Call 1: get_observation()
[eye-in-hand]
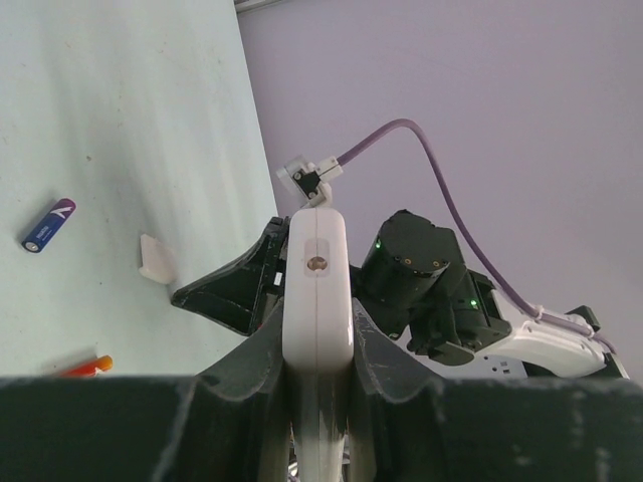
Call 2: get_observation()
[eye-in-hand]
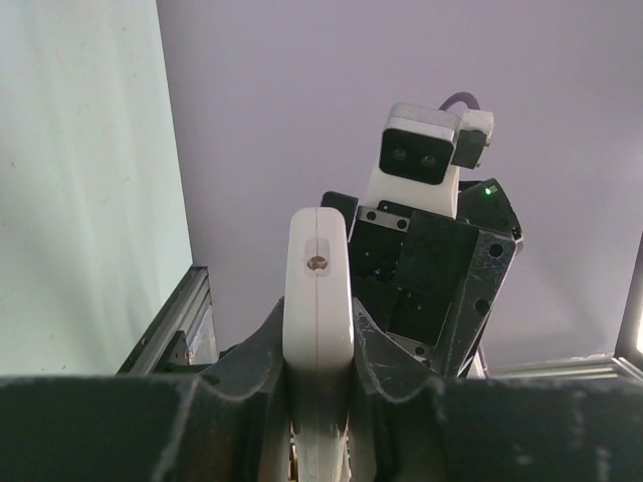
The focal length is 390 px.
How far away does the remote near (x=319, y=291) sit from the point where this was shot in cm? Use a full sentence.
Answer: Seen from the camera, the remote near (x=319, y=291) lies at a depth of 9.7 centimetres.
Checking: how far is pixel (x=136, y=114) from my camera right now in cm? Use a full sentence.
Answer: The distance from the camera to pixel (x=136, y=114) is 46.0 centimetres.
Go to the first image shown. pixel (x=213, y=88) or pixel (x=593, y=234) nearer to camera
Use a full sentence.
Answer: Between pixel (x=213, y=88) and pixel (x=593, y=234), the one more in the foreground is pixel (x=213, y=88).
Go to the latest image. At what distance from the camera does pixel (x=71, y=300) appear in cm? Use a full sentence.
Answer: Pixel (x=71, y=300) has a depth from the camera of 31.4 centimetres.
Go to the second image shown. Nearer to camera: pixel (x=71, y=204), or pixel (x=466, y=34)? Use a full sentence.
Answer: From the camera's viewpoint, the closer of pixel (x=71, y=204) and pixel (x=466, y=34) is pixel (x=71, y=204).
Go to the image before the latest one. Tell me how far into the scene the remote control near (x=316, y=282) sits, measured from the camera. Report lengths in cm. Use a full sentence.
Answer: The camera depth at the remote control near (x=316, y=282) is 10.7 centimetres.
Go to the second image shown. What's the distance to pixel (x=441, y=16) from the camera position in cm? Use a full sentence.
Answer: Relative to the camera, pixel (x=441, y=16) sits at a depth of 63.8 centimetres.
